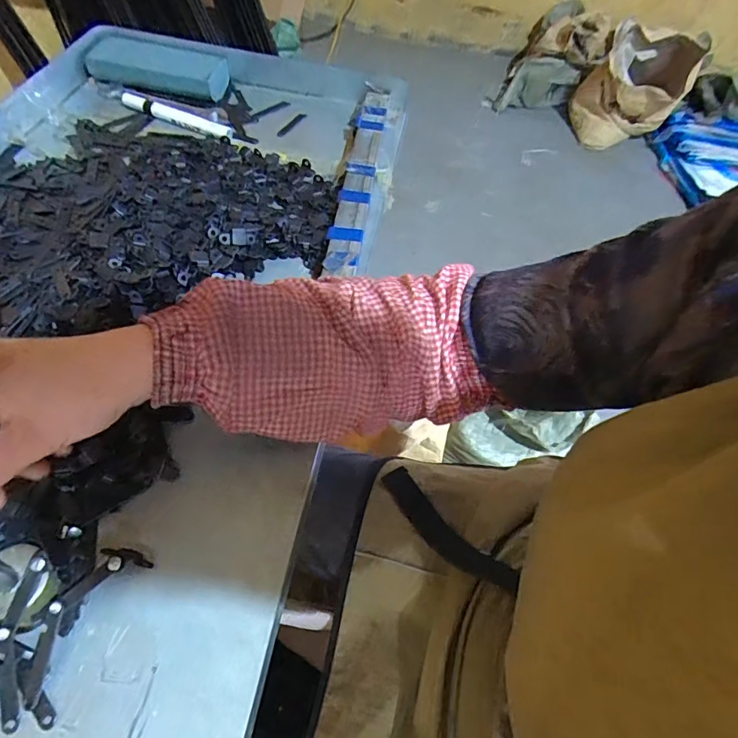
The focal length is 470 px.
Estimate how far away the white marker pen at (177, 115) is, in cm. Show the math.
Edges: (120, 95), (232, 137)
Actual span parallel to the image plane ≈ 13.8 cm
Span in the image = √((232 - 120)² + (137 - 95)²) = 120 px
Depth = focal length × actual span / span in the image = 470 × 13.8 / 120 = 54.0 cm
